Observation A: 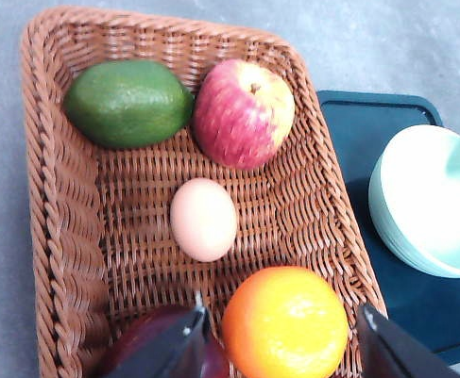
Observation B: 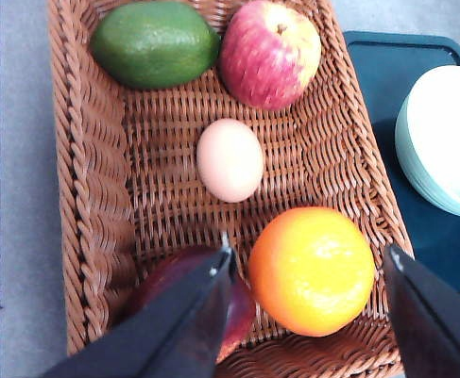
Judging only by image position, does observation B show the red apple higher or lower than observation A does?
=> Higher
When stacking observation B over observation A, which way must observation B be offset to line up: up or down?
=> Down
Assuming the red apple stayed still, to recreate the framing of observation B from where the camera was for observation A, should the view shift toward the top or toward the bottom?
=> Toward the bottom
